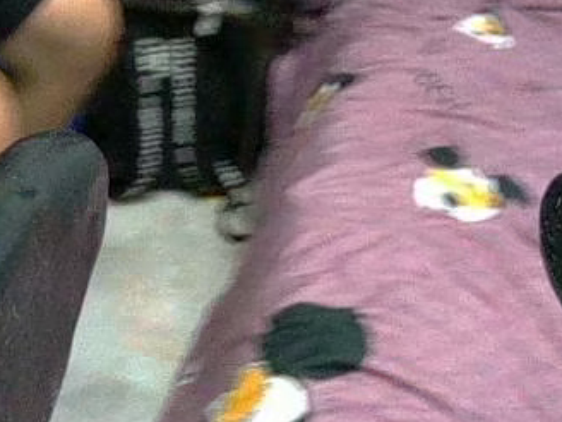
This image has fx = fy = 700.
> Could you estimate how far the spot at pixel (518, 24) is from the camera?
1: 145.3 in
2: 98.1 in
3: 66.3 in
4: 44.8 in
4
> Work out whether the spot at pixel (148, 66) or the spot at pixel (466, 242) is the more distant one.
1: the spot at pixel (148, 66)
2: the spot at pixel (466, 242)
1
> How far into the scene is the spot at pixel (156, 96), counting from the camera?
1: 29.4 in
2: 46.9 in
2
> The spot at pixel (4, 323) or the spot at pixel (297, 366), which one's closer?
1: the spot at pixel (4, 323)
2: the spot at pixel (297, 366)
1
